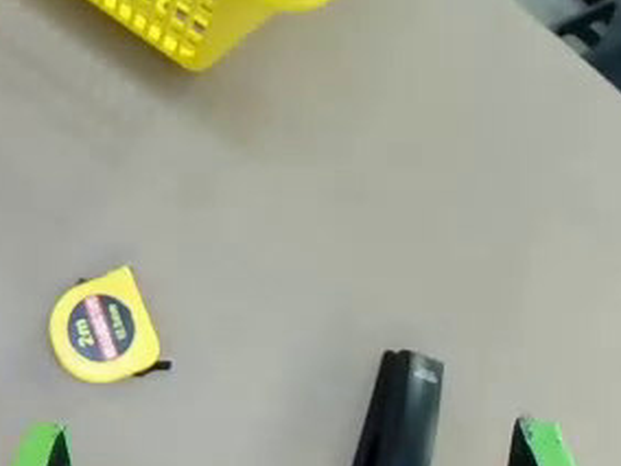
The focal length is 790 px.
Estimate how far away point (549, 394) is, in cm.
49.0
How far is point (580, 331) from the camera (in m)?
0.508
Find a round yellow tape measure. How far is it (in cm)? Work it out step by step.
Location: (103, 338)
Edge pixels: (81, 282), (119, 377)
Span in pixels = √((119 − 81)² + (377 − 282)²) = 102 px
Physical span ≈ 5.6 cm
Distance = focal length × physical span / span in pixels = 790 × 5.6 / 102 = 43.4 cm
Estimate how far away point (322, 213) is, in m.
0.475
